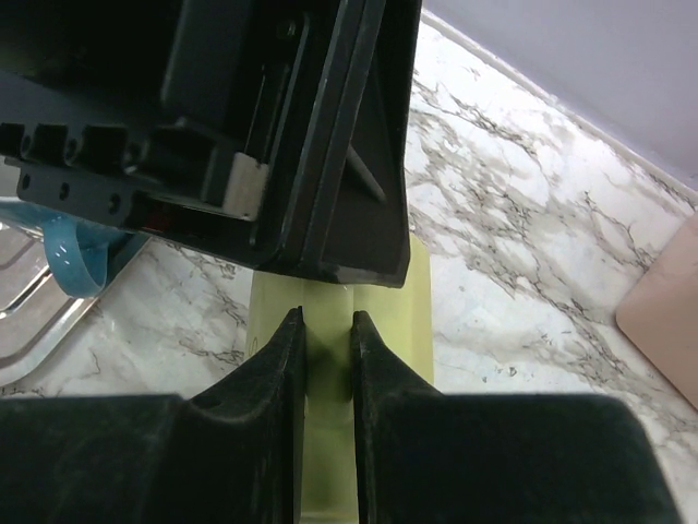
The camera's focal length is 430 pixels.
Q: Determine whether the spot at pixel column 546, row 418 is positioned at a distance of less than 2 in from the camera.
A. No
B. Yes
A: B
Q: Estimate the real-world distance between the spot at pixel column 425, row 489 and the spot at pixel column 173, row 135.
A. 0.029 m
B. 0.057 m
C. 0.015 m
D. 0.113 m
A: B
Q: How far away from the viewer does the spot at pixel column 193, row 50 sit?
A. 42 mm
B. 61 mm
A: B
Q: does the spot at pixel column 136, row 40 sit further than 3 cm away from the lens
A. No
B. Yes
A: B
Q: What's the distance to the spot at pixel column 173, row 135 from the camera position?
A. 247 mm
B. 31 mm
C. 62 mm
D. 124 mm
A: C
